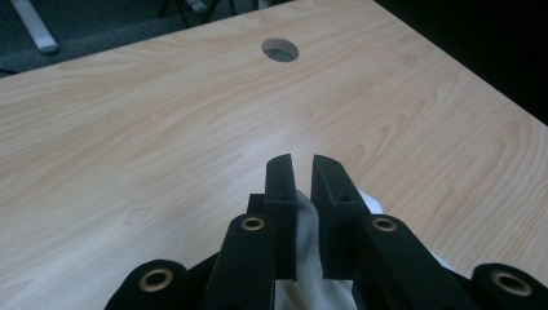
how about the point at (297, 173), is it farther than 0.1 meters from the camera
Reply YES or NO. YES
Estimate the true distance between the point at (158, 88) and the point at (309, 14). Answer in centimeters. 26.5 centimeters
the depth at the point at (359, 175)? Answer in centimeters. That's 28.2 centimeters.
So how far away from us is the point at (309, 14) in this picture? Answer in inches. About 16.8 inches.
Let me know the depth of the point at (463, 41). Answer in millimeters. Estimated at 470 millimeters.
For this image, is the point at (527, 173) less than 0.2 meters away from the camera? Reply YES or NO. NO
